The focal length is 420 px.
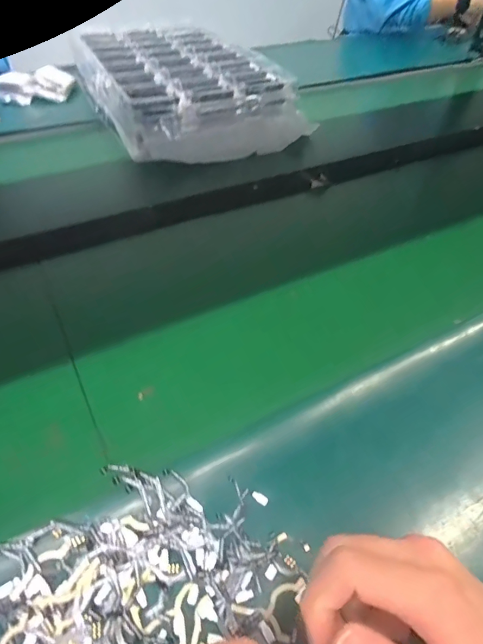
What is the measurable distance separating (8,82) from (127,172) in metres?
0.344

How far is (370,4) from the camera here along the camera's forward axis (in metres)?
1.228

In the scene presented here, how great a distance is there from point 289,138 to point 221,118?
11.7cm

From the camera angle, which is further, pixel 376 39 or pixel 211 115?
pixel 376 39

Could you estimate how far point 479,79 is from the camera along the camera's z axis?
43.47 inches

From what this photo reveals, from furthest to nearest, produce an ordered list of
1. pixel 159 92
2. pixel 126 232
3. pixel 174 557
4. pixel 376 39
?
pixel 376 39, pixel 159 92, pixel 126 232, pixel 174 557

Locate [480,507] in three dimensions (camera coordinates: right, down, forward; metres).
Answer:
(0.173, 0.134, 0.300)

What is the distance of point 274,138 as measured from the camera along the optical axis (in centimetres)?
68.1

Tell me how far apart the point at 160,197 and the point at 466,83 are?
953 millimetres

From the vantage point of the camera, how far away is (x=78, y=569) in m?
0.255

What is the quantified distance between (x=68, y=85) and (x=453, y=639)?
954 millimetres

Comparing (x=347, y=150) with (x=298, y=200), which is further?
(x=347, y=150)

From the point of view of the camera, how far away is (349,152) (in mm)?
1262

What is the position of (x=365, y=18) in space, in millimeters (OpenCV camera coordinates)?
(389, -952, 1302)

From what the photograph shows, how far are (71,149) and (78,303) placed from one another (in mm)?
300

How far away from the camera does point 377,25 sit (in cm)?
121.6

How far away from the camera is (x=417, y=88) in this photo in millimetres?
1159

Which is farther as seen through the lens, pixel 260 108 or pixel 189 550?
pixel 260 108

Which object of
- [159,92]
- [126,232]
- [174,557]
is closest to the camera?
[174,557]

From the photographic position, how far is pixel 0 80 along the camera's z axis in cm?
79.6

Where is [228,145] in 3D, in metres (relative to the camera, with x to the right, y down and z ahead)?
(-0.020, -0.278, 0.656)

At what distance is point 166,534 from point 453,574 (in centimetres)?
16.7

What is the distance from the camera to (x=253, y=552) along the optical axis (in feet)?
0.881
